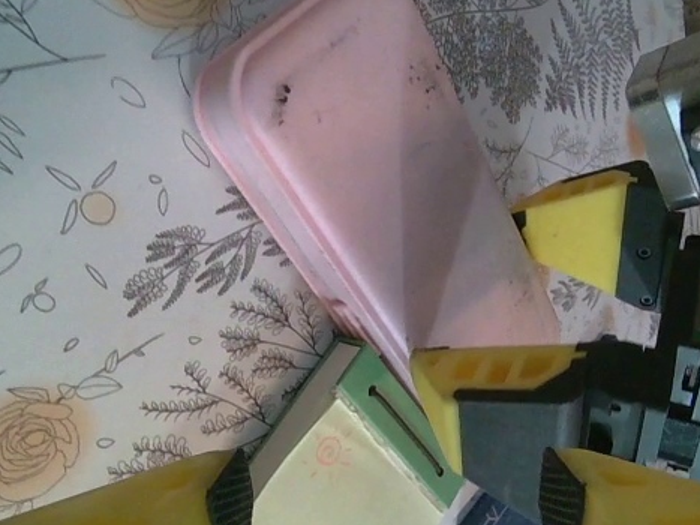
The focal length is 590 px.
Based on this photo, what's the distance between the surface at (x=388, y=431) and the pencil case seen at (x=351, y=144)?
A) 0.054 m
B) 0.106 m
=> B
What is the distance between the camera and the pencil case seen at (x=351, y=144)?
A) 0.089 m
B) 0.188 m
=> B
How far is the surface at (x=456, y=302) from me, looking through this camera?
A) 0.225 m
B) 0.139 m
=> A
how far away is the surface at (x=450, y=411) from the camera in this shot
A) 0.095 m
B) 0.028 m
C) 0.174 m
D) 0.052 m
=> C
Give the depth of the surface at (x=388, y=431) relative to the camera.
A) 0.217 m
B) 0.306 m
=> A
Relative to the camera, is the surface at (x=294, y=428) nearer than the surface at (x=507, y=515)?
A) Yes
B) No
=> A
